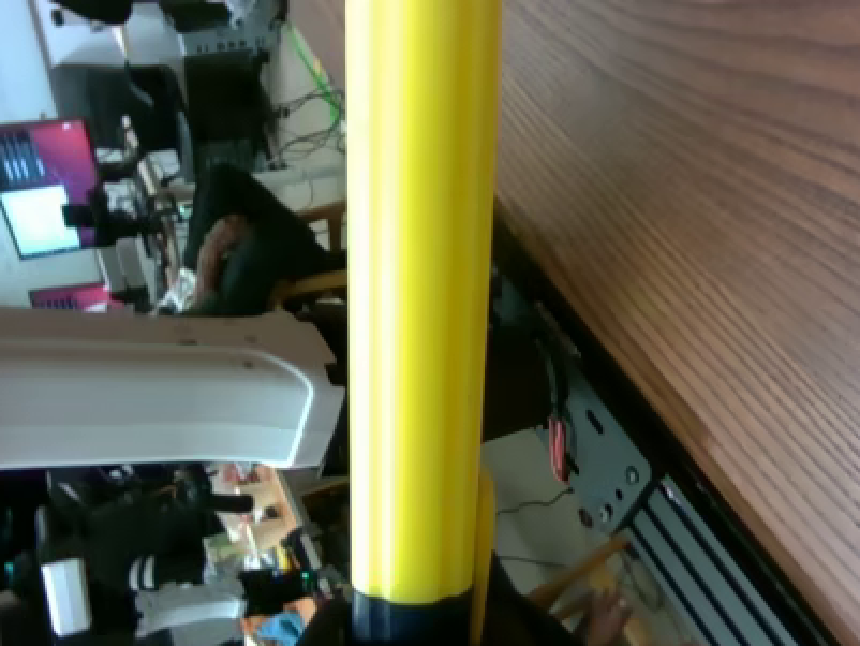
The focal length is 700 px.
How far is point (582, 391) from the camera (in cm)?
38.4
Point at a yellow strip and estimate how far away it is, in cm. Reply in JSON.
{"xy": [421, 41], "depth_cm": 5.7}
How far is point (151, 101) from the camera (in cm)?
368.6
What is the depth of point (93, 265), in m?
3.399
